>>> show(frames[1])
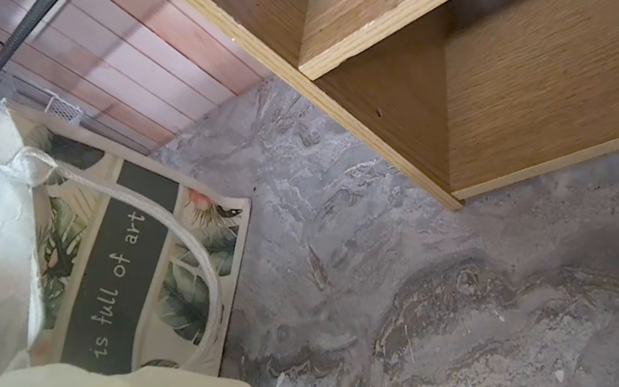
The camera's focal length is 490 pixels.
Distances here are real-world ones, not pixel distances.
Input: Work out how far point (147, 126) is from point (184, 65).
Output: Best guess: 19.0 centimeters.
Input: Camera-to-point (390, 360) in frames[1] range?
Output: The depth is 35.0 centimeters.
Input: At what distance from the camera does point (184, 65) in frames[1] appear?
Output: Estimated at 75.4 centimeters.
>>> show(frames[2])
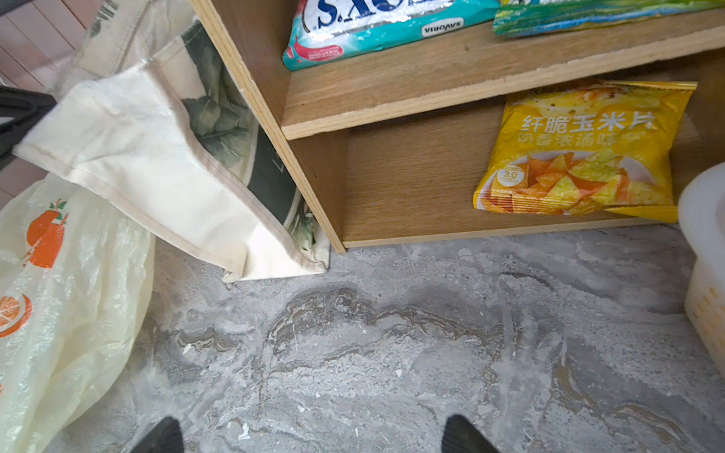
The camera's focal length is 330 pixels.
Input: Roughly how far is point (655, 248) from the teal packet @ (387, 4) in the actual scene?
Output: About 27.3 centimeters, straight-line.
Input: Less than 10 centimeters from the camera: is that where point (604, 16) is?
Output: no
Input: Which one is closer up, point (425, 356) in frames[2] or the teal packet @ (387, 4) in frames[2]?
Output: That's the teal packet @ (387, 4) in frames[2].
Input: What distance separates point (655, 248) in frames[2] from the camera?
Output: 30.2 centimeters.
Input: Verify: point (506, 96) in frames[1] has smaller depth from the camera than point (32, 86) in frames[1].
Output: yes
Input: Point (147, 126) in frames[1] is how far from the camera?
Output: Close to 90.1 centimeters.
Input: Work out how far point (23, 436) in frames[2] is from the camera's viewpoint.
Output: I'd estimate 24.4 centimeters.
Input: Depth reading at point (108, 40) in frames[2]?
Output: Point (108, 40) in frames[2] sits about 25.8 centimeters away.
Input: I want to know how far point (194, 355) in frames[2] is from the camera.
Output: Somewhere near 34.1 centimeters.
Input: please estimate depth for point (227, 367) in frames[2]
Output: I'd estimate 32.6 centimeters.
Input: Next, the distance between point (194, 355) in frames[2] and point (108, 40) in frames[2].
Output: Around 29.8 centimeters, point to point.
